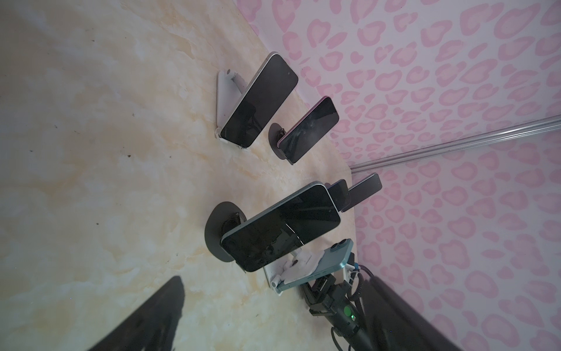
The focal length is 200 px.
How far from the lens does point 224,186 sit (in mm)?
326

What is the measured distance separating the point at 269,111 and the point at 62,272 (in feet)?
0.987

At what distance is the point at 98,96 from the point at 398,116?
0.830 m

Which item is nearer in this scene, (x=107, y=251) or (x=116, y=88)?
(x=107, y=251)

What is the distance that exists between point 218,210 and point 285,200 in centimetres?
12.6

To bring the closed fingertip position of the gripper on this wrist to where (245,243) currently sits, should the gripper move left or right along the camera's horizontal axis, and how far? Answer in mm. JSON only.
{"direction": "left", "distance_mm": 35}

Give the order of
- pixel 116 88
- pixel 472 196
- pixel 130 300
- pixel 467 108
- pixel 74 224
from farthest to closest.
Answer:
1. pixel 472 196
2. pixel 467 108
3. pixel 116 88
4. pixel 130 300
5. pixel 74 224

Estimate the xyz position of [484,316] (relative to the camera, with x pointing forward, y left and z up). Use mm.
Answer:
(590, -635, -396)

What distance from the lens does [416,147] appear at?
2.746 feet

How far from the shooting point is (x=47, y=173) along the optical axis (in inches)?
6.76

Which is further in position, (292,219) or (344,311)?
(344,311)

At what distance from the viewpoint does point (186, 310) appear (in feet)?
0.790

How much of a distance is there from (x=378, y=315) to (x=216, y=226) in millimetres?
252

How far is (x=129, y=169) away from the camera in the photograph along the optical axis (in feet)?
0.728

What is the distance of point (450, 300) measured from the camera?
0.646 m

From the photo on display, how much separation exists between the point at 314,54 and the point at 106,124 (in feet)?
1.752

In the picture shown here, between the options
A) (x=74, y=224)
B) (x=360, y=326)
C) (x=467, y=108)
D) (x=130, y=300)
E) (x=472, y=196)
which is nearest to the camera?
(x=74, y=224)

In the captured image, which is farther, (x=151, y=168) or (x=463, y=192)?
(x=463, y=192)

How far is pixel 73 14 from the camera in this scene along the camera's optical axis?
20.8cm

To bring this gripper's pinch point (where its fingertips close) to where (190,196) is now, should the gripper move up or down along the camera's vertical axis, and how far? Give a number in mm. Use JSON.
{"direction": "up", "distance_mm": 23}

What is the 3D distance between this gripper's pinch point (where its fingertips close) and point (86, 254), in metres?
0.194

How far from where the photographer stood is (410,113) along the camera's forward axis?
2.281 feet

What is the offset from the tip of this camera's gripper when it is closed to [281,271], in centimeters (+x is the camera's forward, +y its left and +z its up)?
(29.1, -1.7, -12.4)

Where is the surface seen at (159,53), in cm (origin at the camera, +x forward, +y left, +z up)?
(27.7, 16.0, 16.0)

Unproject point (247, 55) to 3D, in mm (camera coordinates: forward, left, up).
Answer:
(450, 58, 257)

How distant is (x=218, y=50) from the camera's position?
377mm

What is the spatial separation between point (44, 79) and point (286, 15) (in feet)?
1.605
